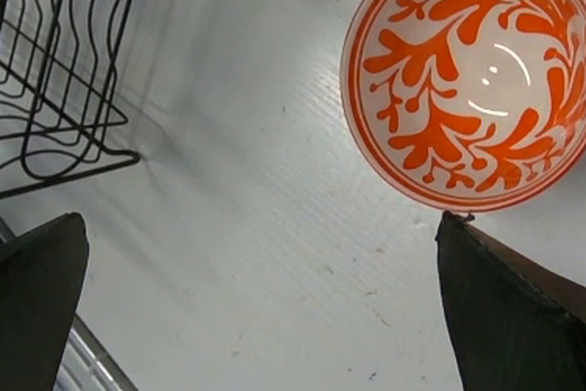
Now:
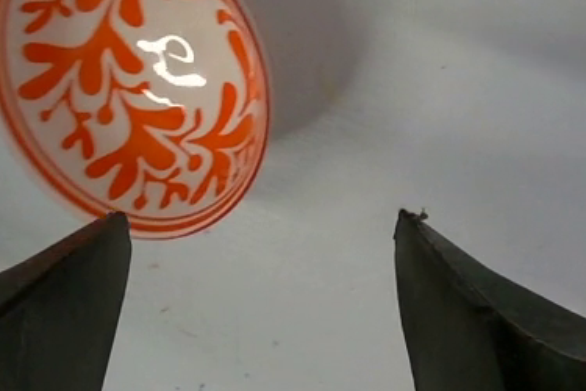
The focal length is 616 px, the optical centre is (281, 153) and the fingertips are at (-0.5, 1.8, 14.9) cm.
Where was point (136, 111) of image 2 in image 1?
[437, 110]
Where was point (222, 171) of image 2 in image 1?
[510, 174]
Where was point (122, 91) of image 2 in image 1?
[432, 91]
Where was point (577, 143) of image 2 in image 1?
out of view
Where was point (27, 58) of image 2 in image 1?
[379, 40]
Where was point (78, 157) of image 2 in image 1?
[386, 128]
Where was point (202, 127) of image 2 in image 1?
[493, 138]
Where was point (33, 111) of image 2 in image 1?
[367, 81]
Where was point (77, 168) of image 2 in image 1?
[383, 136]
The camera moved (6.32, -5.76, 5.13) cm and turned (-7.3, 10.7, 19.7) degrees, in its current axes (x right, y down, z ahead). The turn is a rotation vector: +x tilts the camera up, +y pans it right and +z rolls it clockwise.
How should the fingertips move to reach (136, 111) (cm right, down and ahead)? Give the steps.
Same point in image 1: (437, 110)
Lens distortion: small
Without the rotation = (437, 110) rotated by (7.3, -10.7, -19.7) degrees = (286, 3)
Shift in x = 286 − 136 = 150 px
Pixels from centre = 286 − 281 = 5 px
Depth = (focal length × move right − pixels from centre × move ahead) ÷ shift = (616 × 6.32 − 5 × 5.13) ÷ 150 = (3893.12 − 25.65) ÷ 150 = 3867.47 ÷ 150 = 25.8 cm
Right of the camera = (x − centre x) × depth ÷ focal length = (136 − 281) × 25.8 ÷ 616 = -6.1 cm
Down from the camera = (y − centre y) × depth ÷ focal length = (111 − 153) × 25.8 ÷ 616 = -1.8 cm
Offset = (right, down, depth) − fingertips = (-6.1, -1.8, 25.8) − (-0.5, 1.8, 14.9) = (-5.6, -3.6, 10.9) cm
Is that point where the fingertips would close? no
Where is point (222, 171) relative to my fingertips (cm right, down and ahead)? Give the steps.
Same point in image 1: (510, 174)
Lens distortion: small
Without the rotation = (510, 174) rotated by (7.3, -10.7, -19.7) degrees = (371, 41)
Shift in x = 371 − 222 = 149 px
Pixels from centre = 371 − 281 = 90 px
Depth = (focal length × move right − pixels from centre × move ahead) ÷ shift = (616 × 6.32 − 90 × 5.13) ÷ 149 = (3893.12 − 461.7) ÷ 149 = 3431.42 ÷ 149 = 23.0 cm
Right of the camera = (x − centre x) × depth ÷ focal length = (222 − 281) × 23.0 ÷ 616 = -2.2 cm
Down from the camera = (y − centre y) × depth ÷ focal length = (171 − 153) × 23.0 ÷ 616 = 0.7 cm
Offset = (right, down, depth) − fingertips = (-2.2, 0.7, 23.0) − (-0.5, 1.8, 14.9) = (-1.7, -1.1, 8.1) cm
Is that point where the fingertips would close? no
